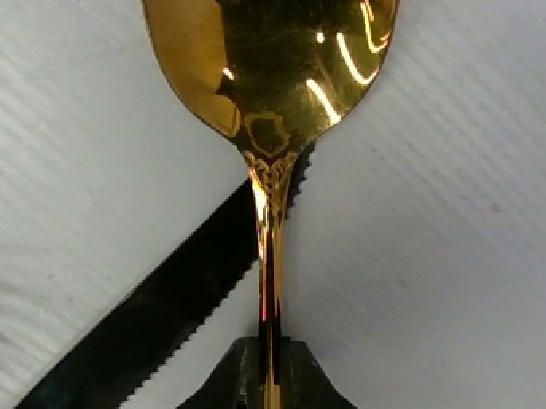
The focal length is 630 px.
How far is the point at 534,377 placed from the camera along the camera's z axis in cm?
15.1

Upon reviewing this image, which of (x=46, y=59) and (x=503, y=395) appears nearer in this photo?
(x=46, y=59)

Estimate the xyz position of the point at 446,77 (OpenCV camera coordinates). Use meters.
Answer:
(0.033, -0.024, 0.123)

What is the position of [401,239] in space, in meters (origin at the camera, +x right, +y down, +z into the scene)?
(0.028, 0.008, 0.136)

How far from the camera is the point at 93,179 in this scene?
0.130 meters

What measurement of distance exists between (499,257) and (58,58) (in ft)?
0.328

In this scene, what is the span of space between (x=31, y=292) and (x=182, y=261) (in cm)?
3.6

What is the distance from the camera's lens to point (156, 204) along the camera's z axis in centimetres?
13.2

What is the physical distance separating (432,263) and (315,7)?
6.1 centimetres

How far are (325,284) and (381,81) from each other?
0.149ft

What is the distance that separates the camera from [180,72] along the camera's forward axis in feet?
0.378

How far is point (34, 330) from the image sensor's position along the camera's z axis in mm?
144

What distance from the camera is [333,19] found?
11.3 centimetres

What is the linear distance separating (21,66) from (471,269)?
102mm

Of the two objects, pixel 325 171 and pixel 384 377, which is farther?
pixel 384 377

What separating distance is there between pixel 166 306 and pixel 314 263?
3.5cm

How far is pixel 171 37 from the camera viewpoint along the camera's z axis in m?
0.113

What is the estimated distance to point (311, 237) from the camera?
0.444ft

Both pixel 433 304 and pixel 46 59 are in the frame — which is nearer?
pixel 46 59

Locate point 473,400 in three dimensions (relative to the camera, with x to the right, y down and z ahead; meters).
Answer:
(0.050, 0.049, 0.154)

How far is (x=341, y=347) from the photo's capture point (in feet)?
0.481
